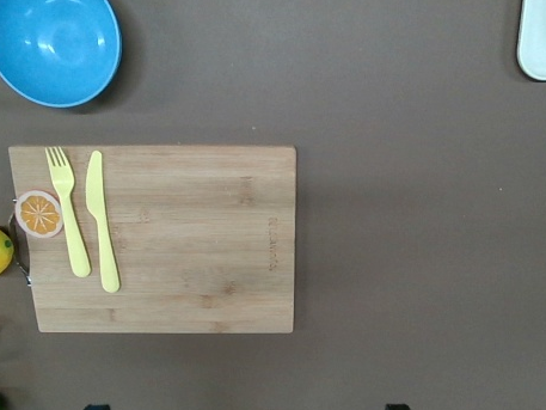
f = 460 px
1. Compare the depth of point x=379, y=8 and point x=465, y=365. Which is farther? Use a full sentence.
Between point x=379, y=8 and point x=465, y=365, the object deeper in the scene is point x=465, y=365.
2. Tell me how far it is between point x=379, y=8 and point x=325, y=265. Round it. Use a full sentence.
The distance from point x=379, y=8 to point x=325, y=265 is 30 centimeters.
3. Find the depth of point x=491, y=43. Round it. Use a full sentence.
Looking through the camera, point x=491, y=43 is about 52 centimeters away.
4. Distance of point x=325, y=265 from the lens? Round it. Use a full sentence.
The distance from the camera to point x=325, y=265 is 58 centimeters.
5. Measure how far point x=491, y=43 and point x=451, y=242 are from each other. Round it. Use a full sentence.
Measured point to point, point x=491, y=43 and point x=451, y=242 are 23 centimeters apart.
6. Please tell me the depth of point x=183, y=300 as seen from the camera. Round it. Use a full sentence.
Along the camera's viewing axis, point x=183, y=300 is 58 centimeters out.
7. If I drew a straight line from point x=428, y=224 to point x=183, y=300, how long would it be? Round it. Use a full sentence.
Going straight from point x=428, y=224 to point x=183, y=300 covers 32 centimeters.
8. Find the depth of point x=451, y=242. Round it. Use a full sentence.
Point x=451, y=242 sits 57 centimeters from the camera.
